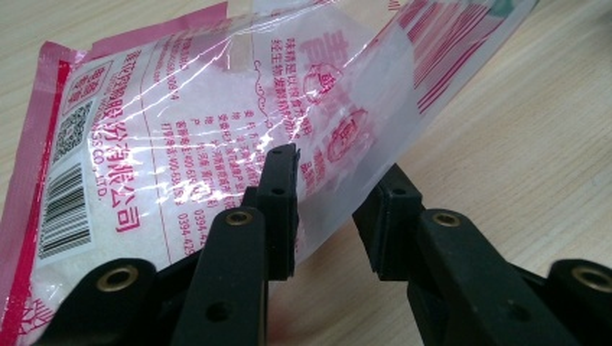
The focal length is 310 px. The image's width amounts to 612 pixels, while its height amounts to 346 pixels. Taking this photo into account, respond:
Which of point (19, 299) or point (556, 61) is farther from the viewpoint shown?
point (556, 61)

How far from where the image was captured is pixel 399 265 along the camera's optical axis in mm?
83

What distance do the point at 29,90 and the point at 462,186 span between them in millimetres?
239

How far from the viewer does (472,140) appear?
13.9 centimetres

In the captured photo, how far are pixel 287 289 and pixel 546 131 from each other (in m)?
0.130

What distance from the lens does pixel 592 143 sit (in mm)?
133

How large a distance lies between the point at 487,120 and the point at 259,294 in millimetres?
136

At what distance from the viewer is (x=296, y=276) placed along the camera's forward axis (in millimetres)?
119

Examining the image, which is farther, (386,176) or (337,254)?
(337,254)

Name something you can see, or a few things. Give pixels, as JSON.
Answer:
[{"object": "bag", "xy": [181, 144]}]

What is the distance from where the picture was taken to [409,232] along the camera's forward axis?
0.079m

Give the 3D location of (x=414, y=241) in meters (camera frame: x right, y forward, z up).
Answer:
(0.027, 0.077, -0.017)

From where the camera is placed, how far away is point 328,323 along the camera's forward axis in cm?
11.0

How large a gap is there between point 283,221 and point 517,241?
0.094 meters

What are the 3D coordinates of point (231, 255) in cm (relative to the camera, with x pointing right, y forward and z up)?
(-1.5, 6.2, -1.6)

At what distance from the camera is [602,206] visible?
0.394 feet

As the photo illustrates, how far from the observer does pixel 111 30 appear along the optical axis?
0.661 feet

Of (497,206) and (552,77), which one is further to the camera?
(552,77)
